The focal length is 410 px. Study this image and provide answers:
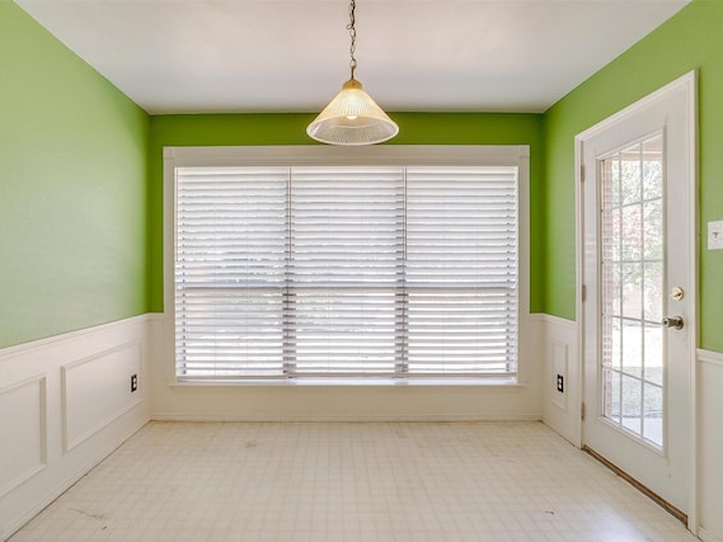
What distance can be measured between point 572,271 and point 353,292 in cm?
162

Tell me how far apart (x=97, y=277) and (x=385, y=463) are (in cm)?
222

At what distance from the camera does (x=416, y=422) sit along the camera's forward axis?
331 cm

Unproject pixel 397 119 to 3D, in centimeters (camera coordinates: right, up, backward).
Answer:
(28, 122, -327)

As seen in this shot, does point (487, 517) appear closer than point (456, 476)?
Yes

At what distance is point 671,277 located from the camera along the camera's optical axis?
2126mm

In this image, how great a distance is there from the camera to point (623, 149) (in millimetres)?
2469

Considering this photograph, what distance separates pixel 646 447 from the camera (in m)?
2.31

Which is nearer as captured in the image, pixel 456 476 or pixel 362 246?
pixel 456 476

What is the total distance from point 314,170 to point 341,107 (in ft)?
5.63

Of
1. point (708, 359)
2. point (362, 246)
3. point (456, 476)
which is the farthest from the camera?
point (362, 246)

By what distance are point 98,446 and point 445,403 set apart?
2506mm

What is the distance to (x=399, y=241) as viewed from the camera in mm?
3315

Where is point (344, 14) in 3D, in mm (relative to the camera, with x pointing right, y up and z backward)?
(-85, 1277, -2014)

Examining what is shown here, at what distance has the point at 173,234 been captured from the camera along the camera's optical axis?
3.25m

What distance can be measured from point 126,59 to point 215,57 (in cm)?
55

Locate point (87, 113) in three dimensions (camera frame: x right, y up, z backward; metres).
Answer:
(-1.71, 0.98, -2.47)

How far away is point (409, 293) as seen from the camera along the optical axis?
10.9 feet

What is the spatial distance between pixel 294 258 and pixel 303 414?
4.18 ft

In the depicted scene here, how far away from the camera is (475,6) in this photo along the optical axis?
2.01 meters

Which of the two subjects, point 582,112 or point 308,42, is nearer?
point 308,42

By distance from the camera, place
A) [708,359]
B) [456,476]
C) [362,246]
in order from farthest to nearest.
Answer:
[362,246] > [456,476] > [708,359]

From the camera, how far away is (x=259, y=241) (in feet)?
10.7
